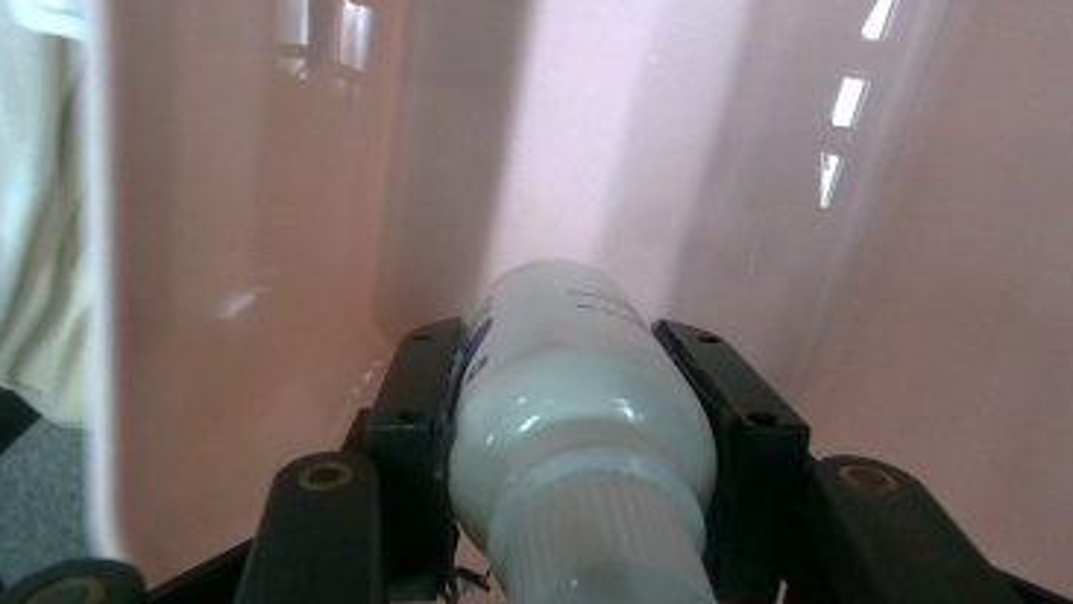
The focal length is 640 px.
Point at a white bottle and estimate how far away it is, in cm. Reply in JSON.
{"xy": [584, 447], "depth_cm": 6.7}
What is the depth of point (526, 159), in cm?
18.7
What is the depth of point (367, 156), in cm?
18.9
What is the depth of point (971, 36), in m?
0.167
